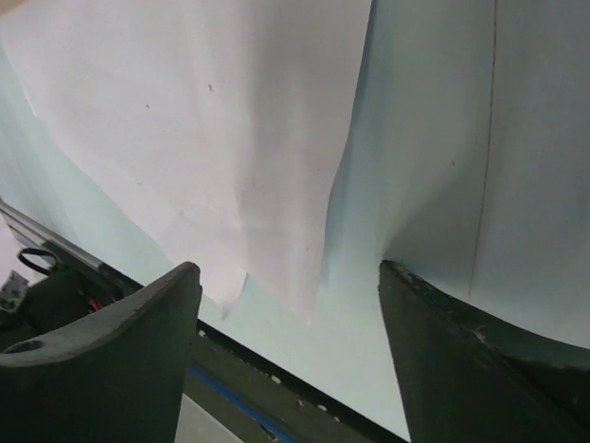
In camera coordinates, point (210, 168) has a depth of 19 cm.
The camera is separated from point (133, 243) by 31 cm.
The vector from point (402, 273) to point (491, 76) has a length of 6 cm.
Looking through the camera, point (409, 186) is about 12 cm away.
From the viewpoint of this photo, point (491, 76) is 10 cm away.
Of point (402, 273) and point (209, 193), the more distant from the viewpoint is point (209, 193).
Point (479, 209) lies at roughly 11 cm from the camera.
